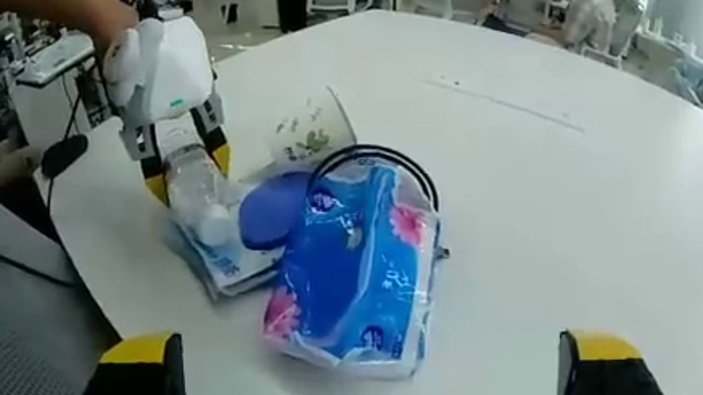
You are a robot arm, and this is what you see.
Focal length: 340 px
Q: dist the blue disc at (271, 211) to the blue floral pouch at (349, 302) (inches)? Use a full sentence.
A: The 3D distance between the blue disc at (271, 211) and the blue floral pouch at (349, 302) comes to 5.6 inches.
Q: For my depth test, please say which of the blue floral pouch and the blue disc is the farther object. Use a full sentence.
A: Between the blue floral pouch and the blue disc, the one lying at greater depth is the blue disc.
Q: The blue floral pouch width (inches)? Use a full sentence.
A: A grasp on the blue floral pouch requires a jaw opening of about 4.1 inches.
